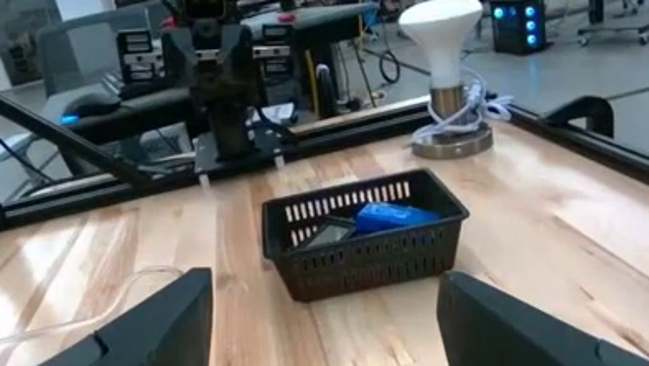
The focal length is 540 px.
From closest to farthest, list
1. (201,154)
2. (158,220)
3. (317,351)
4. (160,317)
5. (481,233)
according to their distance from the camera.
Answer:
(160,317) < (317,351) < (481,233) < (158,220) < (201,154)

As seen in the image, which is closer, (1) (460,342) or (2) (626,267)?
(1) (460,342)

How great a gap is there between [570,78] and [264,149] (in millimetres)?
3769

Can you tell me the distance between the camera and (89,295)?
498 millimetres

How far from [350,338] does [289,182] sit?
0.341 meters

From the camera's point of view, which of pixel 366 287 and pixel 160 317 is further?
pixel 366 287

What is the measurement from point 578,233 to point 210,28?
40.9cm

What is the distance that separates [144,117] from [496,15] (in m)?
4.623

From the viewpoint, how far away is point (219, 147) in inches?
29.52

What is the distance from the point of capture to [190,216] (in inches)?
25.30

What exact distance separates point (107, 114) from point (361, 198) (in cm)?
74.9

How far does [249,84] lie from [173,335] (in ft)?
2.211

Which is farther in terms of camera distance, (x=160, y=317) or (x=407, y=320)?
(x=407, y=320)

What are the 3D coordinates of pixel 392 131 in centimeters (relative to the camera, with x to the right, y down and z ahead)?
(9.6, -7.4, 78.9)

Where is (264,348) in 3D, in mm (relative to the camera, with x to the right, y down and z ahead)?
(-44, 120, 381)

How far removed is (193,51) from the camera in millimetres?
567

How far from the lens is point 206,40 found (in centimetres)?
57.3

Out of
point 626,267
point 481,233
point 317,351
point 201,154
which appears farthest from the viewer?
point 201,154

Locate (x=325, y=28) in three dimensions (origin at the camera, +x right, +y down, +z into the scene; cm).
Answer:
(-0.1, -34.5, 121.9)

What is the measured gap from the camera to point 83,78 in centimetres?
184.6

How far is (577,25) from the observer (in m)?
5.118

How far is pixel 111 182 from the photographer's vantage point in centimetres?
77.8

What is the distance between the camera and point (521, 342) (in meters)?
0.078
